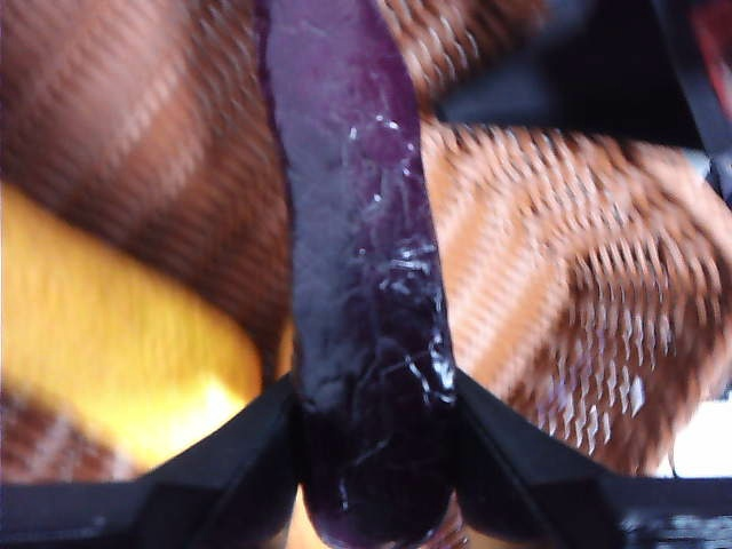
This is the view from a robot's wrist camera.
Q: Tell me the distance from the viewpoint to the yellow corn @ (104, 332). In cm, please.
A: About 17.2 cm
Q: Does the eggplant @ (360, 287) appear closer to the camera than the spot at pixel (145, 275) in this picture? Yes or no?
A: Yes
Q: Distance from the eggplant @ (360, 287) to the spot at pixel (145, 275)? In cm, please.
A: About 11.7 cm
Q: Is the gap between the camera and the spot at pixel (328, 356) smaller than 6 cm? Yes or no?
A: No
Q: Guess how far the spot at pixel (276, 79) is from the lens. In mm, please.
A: About 109 mm
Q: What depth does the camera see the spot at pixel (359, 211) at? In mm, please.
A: About 102 mm
